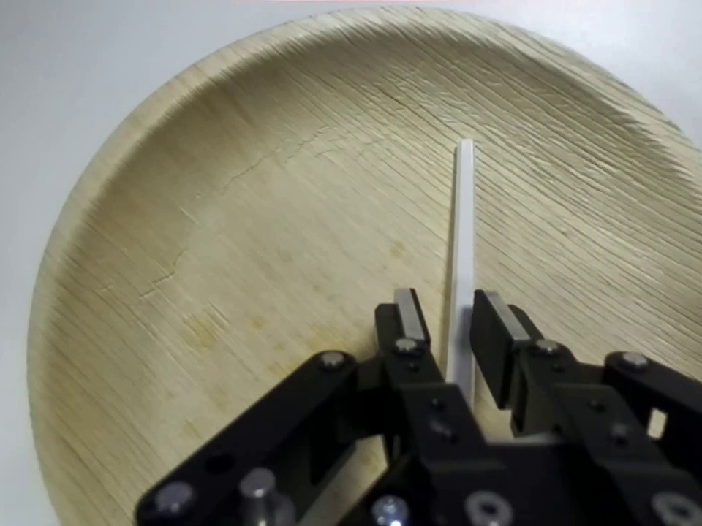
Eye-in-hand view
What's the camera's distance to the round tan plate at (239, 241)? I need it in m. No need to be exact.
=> 0.20 m or so.
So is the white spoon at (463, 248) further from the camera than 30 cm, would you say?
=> No
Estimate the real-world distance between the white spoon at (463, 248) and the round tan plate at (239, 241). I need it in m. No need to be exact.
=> I'd say 0.08 m.
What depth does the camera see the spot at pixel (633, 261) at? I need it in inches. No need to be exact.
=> Roughly 7 in.
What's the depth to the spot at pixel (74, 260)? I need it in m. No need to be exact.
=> The camera is 0.18 m from the spot at pixel (74, 260).
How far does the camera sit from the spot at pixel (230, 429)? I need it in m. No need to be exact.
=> 0.10 m, roughly.
